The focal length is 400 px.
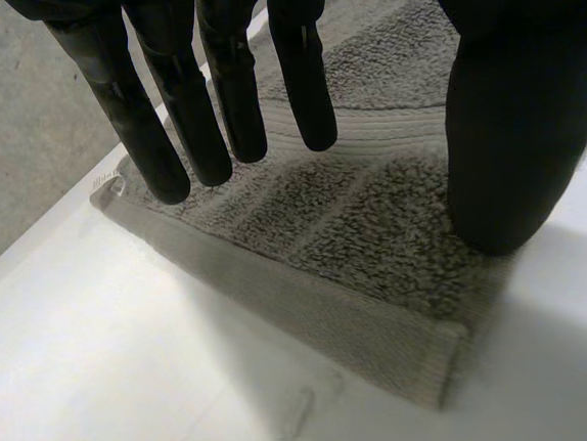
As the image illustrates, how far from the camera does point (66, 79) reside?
545mm

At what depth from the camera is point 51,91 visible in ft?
1.769

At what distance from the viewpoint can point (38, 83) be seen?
20.83 inches

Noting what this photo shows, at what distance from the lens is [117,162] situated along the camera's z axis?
1.727ft

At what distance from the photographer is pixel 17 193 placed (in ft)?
1.785

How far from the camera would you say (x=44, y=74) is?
0.531m

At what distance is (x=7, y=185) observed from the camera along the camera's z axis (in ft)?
1.758

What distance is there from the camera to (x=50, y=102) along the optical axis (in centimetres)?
54.1
